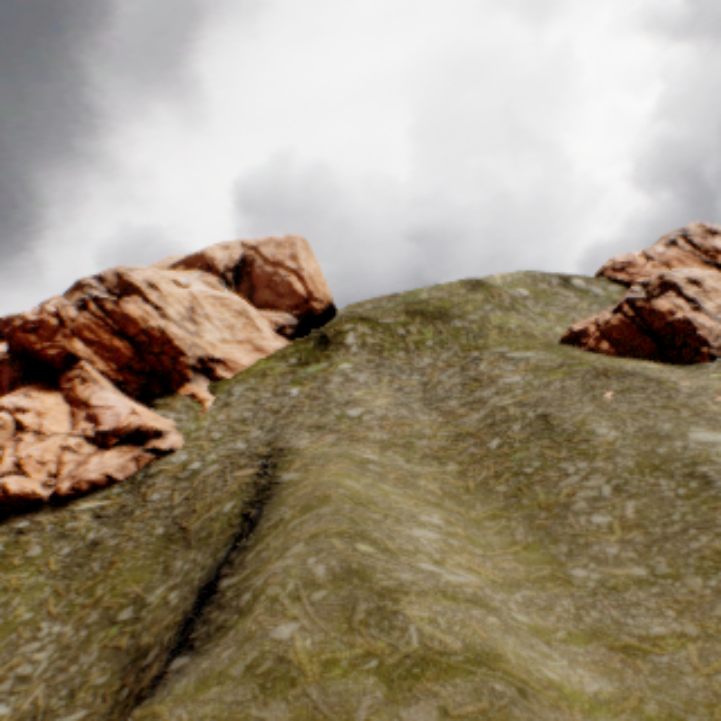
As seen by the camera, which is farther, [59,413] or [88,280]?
[88,280]

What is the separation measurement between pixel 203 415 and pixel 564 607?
35843mm

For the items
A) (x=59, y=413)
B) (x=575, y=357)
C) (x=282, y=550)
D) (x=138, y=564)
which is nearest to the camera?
(x=282, y=550)

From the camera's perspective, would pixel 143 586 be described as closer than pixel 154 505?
Yes

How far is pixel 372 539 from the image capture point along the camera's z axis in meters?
24.8

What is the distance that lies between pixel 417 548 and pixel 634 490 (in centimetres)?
984

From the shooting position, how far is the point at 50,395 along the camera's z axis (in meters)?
54.3

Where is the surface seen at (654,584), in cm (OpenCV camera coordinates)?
(984, 753, 2219)

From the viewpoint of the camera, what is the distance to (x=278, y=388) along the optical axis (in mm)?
53809

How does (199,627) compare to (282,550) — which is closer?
(199,627)

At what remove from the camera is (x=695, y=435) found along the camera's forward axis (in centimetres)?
3062

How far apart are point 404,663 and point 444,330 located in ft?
135

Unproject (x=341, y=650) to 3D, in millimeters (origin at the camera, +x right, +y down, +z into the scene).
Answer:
(-486, 7783, 18747)

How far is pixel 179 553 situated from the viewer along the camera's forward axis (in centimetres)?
3578

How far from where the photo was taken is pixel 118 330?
187ft

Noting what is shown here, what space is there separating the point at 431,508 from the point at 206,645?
11.3 m

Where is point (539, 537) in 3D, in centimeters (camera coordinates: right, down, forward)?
(701, 697, 2682)

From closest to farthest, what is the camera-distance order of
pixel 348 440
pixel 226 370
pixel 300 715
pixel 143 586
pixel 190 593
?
1. pixel 300 715
2. pixel 190 593
3. pixel 143 586
4. pixel 348 440
5. pixel 226 370

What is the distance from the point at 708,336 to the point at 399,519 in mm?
25992

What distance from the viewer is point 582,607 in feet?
70.6

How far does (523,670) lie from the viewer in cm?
1748

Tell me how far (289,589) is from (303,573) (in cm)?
77

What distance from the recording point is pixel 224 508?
1459 inches
